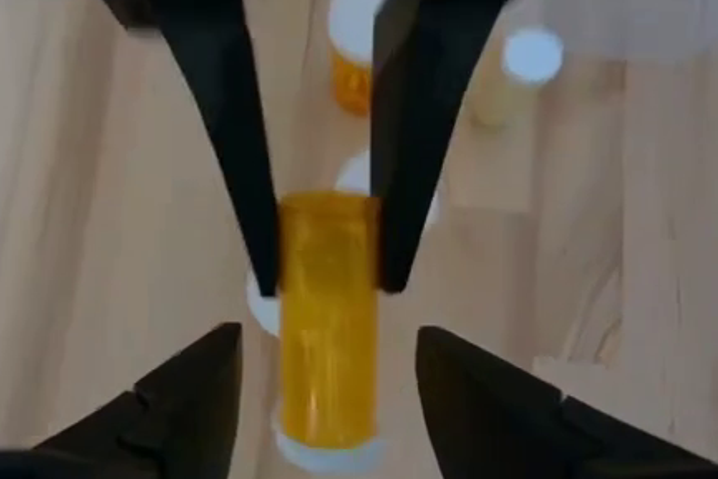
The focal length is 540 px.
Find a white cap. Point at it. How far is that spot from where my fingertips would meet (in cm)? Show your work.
Where the fingertips would meet: at (340, 356), depth ≈ 11.0 cm
White cap: at (531, 60), depth ≈ 24.7 cm
Forward = object depth - fingertip depth = 24.7 - 11.0 = 13.7 cm
Right of the fingertips ≈ 10.1 cm
Down from the fingertips ≈ -11.3 cm
Total distance = √(forward² + right² + down²) = √(13.7² + 10.1² + (-11.3)²) = 20.4 cm
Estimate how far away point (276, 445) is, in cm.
28.2
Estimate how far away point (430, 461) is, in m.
0.28
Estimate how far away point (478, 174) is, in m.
0.30
